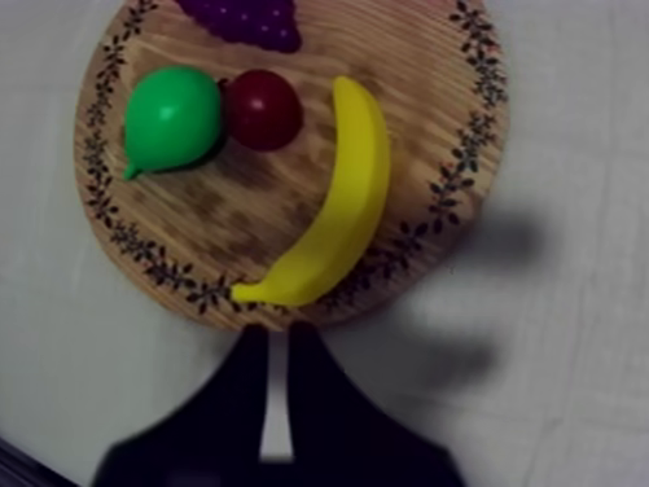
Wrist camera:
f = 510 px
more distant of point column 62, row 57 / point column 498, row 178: point column 62, row 57
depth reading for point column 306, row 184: 308 millimeters
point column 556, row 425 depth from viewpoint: 265 millimeters
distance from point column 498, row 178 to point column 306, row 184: 117 millimeters
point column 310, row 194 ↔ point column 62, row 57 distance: 258 millimeters
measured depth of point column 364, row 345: 292 millimeters
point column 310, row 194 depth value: 307 millimeters
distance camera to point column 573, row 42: 285 millimeters
